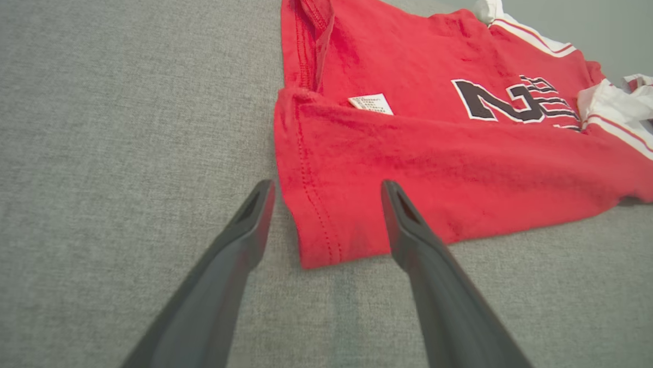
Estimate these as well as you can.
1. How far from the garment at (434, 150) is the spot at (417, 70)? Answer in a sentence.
Between the spot at (417, 70) and the garment at (434, 150), the distance is 8.6 cm.
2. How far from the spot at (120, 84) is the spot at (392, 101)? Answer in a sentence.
Between the spot at (392, 101) and the spot at (120, 84), the distance is 16.5 cm.
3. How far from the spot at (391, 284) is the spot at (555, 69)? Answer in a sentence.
Between the spot at (555, 69) and the spot at (391, 284), the distance is 33.7 cm.
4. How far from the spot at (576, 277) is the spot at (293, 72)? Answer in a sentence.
Between the spot at (293, 72) and the spot at (576, 277), the distance is 22.6 cm.
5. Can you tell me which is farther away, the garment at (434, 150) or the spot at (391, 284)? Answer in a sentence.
Ranking the garment at (434, 150) and the spot at (391, 284) by depth, the farther comes out as the garment at (434, 150).
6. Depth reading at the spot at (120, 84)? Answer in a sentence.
In camera coordinates, the spot at (120, 84) has a depth of 14.0 cm.
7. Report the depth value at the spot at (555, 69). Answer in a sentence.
In this image, the depth of the spot at (555, 69) is roughly 29.8 cm.
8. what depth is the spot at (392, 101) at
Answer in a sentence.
The spot at (392, 101) is at a depth of 18.2 cm.
